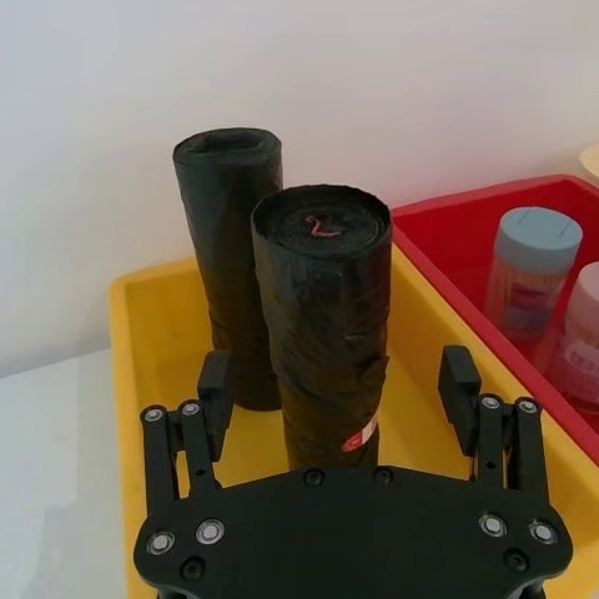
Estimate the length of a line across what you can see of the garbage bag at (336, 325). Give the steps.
True size: about 4.0 cm
Endpoints: (269, 328), (386, 323)
Size in the image = sqrt((386 - 269)^2 + (328 - 323)^2) = 117 px
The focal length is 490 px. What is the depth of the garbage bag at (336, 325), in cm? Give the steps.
Depth = focal length * true size / size in the image = 490 * 4.0 / 117 = 16.8 cm
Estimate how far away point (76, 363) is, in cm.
34.3
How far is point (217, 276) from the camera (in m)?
0.244
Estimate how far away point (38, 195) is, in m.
0.276
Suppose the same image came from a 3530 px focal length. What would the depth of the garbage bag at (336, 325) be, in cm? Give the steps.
Depth = focal length * true size / size in the image = 3530 * 4.0 / 117 = 120.7 cm
